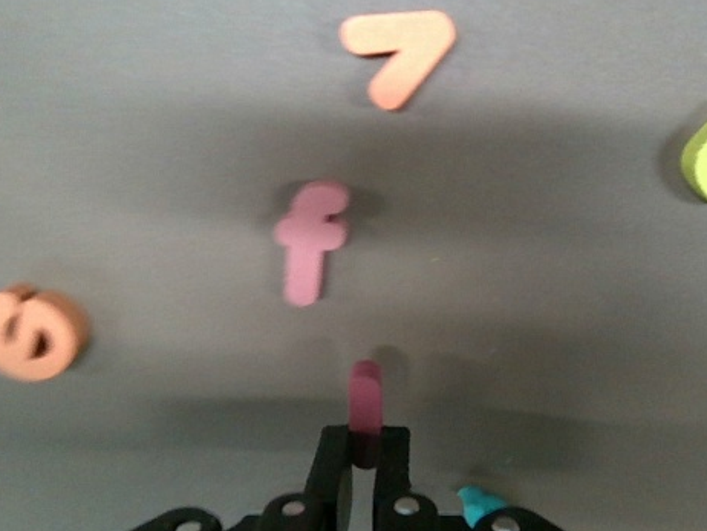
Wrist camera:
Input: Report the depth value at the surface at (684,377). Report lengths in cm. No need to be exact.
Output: 17 cm
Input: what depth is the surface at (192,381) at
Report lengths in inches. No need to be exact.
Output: 7 in
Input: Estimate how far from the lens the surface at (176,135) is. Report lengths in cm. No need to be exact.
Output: 15 cm
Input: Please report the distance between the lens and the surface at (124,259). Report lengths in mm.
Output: 165 mm
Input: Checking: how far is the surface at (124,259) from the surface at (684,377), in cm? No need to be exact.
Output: 16 cm
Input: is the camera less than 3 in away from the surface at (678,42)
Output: no
